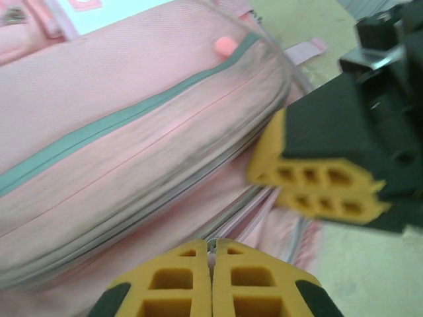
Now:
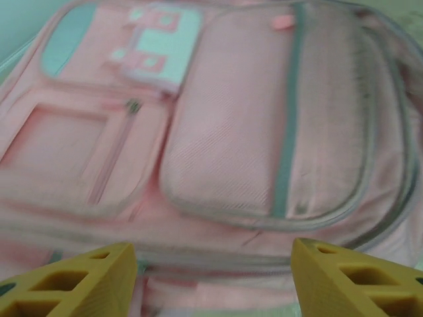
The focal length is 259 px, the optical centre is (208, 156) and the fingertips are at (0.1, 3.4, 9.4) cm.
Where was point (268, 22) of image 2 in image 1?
[216, 38]
